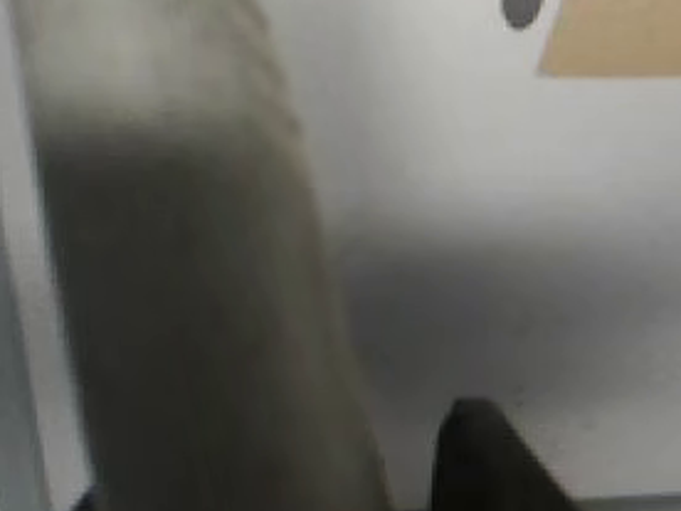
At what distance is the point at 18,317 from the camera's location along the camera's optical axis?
17.3cm

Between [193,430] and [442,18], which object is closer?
[193,430]

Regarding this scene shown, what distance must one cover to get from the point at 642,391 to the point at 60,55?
108mm

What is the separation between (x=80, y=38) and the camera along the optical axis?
0.071 m

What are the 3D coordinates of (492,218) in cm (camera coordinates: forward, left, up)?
(15.8, -2.0, 0.5)

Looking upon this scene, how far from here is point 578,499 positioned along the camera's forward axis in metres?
0.163

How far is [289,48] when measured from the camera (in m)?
0.158

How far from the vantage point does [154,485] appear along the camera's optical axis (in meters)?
0.075

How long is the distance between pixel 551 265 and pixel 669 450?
0.029 m

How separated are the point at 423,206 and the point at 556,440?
3.6 cm

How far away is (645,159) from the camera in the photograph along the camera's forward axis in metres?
0.153

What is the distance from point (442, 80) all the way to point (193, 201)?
3.48 inches

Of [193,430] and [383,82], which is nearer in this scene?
[193,430]

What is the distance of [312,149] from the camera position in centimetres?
16.0

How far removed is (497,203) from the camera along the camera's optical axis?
0.515ft

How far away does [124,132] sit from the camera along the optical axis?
7.1 cm

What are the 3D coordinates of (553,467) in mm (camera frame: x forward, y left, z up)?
(163, -29, -29)

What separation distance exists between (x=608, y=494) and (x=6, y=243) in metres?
0.090

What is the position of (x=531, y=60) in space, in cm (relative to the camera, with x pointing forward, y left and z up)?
(15.3, -2.4, 2.5)

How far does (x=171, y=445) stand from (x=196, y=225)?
0.045 ft
